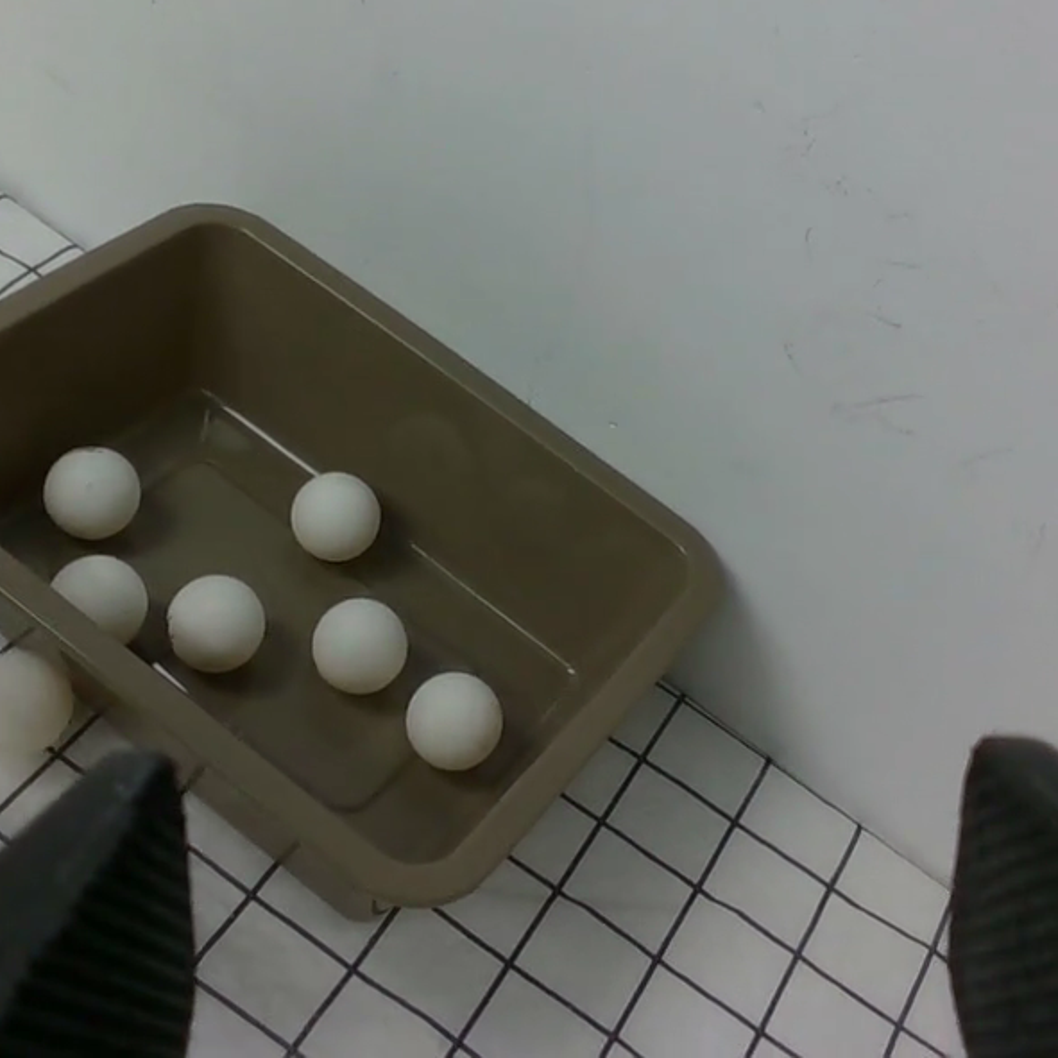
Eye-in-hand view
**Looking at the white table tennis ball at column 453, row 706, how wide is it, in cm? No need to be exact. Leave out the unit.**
4

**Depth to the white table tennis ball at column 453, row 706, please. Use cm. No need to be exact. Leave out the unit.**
66

